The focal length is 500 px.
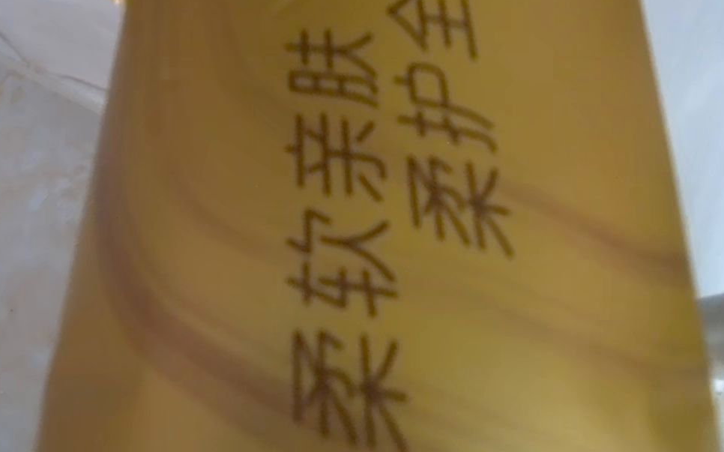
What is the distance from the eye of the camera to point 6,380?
0.796ft

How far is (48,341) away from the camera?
24.7cm

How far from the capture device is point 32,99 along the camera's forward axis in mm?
285

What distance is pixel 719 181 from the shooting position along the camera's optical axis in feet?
0.630

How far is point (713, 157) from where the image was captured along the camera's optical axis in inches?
7.66

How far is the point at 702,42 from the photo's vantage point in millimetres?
209

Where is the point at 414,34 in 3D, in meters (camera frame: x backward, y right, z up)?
(-0.064, 0.007, 0.023)

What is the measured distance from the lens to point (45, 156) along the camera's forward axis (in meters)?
0.275

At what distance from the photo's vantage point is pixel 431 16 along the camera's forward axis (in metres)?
0.065

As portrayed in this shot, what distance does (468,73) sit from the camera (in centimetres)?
6.4
